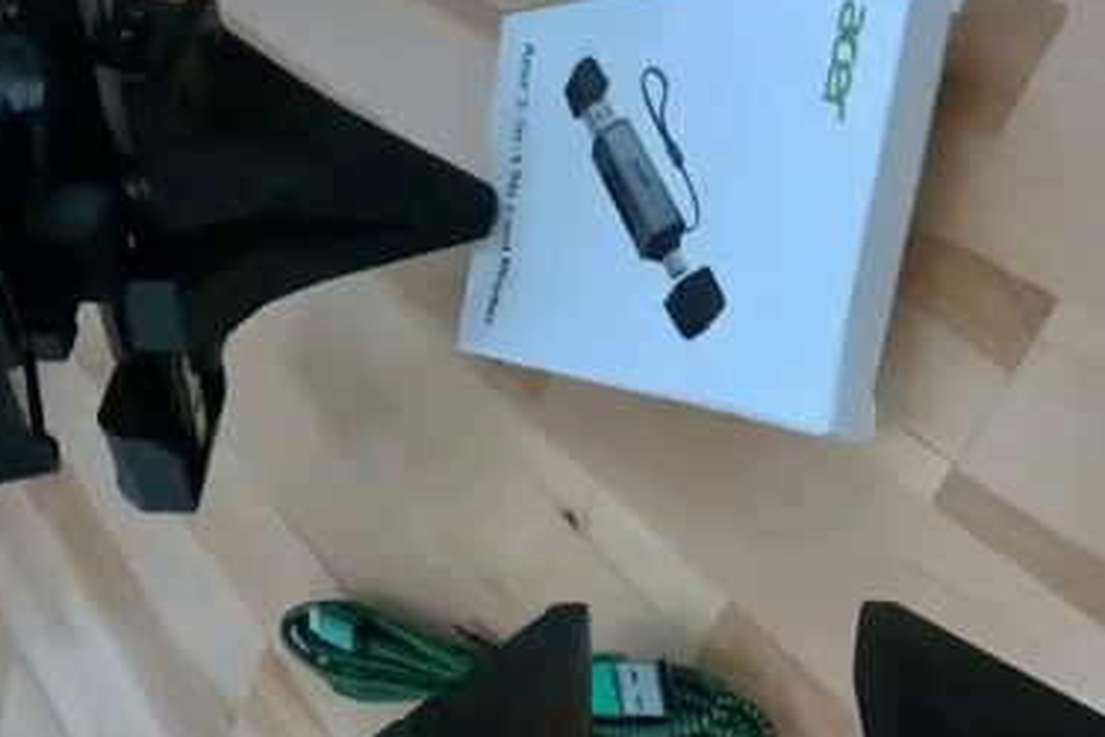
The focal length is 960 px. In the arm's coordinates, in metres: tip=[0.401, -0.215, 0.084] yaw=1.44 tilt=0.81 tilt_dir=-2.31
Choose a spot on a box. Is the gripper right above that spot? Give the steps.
Box: pixel (714, 104)
Where the gripper would land: (1007, 613)
Gap right in the image ~ -0.046 m
Gap up in the image ~ 0.101 m
Image right, in the arm's axes = (cos(yaw), sin(yaw)) = (cos(1.44), sin(1.44)) = (0.130, 0.991)
Image up, in the arm's axes = (-sin(yaw), cos(yaw)) = (-0.991, 0.130)
Move = gap right * image right + gap up * image up = -0.046 * (0.130, 0.991) + 0.101 * (-0.991, 0.130) = (-0.106, -0.032) m
New position = tip + move = (0.401, -0.215) + (-0.106, -0.032) = (0.295, -0.247) m
Length of the move = sqrt((-0.106)**2 + (-0.032)**2) = 0.111 m
Lined up (within 0.02 m)? 0.111 >= 0.02, so no
